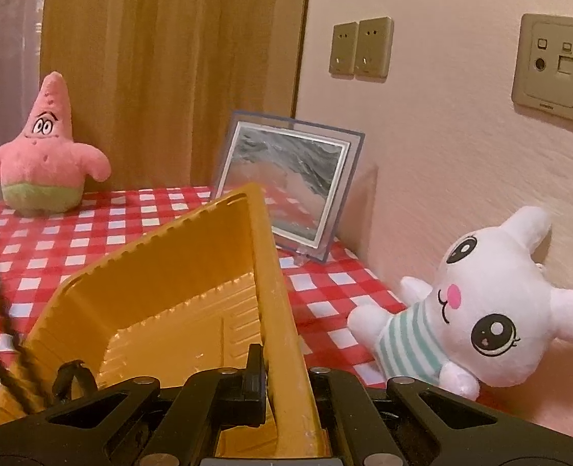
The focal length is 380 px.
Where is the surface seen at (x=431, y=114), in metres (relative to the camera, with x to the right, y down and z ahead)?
(0.158, -0.130, 0.381)

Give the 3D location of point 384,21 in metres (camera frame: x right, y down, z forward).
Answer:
(0.130, -0.279, 0.433)

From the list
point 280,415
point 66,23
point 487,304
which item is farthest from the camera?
point 66,23

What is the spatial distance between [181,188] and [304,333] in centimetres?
45.8

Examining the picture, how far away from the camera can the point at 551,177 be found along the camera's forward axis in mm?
245

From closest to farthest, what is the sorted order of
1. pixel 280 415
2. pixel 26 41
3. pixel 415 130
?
1. pixel 280 415
2. pixel 415 130
3. pixel 26 41

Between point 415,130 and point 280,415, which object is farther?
point 415,130

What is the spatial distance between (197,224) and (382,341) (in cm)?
16.6

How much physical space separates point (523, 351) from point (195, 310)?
0.721 feet

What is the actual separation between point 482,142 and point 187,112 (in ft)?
1.742

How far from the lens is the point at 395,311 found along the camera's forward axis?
0.406 meters

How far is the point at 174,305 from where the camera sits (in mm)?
275

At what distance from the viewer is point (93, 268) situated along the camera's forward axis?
261 millimetres

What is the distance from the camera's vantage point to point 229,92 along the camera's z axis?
68.5 centimetres

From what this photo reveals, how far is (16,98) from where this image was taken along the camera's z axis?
117.4cm

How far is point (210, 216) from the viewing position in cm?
25.6

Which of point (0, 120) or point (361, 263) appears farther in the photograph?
point (0, 120)

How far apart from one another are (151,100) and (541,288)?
65.9 cm

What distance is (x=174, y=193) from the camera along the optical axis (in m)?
0.679

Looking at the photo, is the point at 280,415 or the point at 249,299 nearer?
the point at 280,415

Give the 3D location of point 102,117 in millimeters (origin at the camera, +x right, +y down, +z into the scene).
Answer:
(-332, -216, 617)

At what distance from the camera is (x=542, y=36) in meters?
0.226

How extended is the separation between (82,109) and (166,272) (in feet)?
1.654
